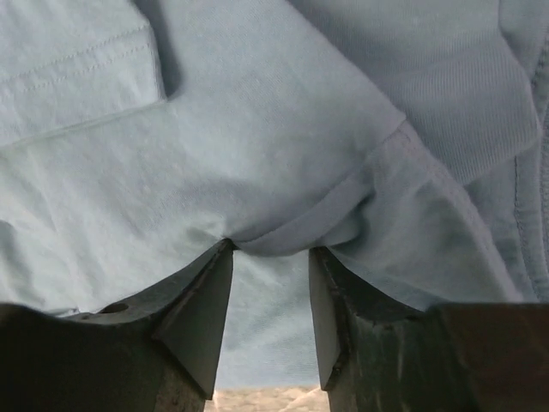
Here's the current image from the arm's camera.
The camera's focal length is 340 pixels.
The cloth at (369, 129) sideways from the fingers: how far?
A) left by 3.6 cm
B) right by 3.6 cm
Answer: B) right by 3.6 cm
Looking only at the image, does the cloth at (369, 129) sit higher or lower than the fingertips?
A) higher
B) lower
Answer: A) higher
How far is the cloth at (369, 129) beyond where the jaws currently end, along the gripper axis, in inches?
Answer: 0.6 in.
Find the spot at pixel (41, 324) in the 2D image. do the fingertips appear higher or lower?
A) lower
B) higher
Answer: B) higher
